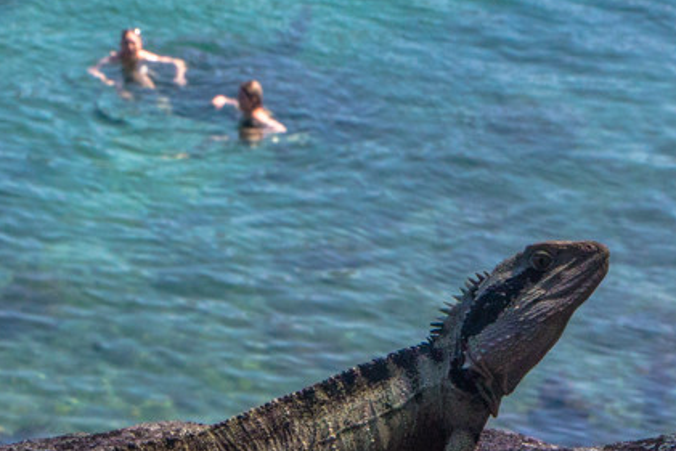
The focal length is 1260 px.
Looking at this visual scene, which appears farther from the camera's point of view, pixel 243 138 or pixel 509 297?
pixel 243 138

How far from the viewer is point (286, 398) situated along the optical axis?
3.82m

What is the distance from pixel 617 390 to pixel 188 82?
7.60 metres

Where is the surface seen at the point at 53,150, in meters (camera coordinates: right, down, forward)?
(-3.30, -0.87, 14.87)

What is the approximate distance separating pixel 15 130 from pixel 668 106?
8401 millimetres

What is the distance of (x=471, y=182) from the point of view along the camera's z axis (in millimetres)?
14807

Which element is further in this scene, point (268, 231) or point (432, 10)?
point (432, 10)

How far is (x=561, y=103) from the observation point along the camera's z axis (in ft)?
54.7

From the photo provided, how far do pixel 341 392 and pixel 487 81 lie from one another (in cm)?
1386

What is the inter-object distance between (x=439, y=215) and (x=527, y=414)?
13.8ft

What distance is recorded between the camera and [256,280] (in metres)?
12.7

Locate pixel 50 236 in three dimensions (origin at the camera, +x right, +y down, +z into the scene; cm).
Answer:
(-294, 12, 1308)

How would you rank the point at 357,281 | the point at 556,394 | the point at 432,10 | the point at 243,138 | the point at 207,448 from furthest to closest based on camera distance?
1. the point at 432,10
2. the point at 243,138
3. the point at 357,281
4. the point at 556,394
5. the point at 207,448

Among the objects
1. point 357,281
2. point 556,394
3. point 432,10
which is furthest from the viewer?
point 432,10

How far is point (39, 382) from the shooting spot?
10.4 meters

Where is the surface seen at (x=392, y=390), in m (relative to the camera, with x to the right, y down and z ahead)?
(0.17, 0.51, 3.87)

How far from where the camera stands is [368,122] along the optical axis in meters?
15.7

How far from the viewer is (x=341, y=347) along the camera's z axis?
1151cm

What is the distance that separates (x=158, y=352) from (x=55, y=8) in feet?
27.7

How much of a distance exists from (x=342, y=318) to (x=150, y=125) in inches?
180

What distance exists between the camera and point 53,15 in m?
18.1

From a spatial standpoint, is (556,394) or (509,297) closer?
(509,297)

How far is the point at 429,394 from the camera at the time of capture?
3.82 m
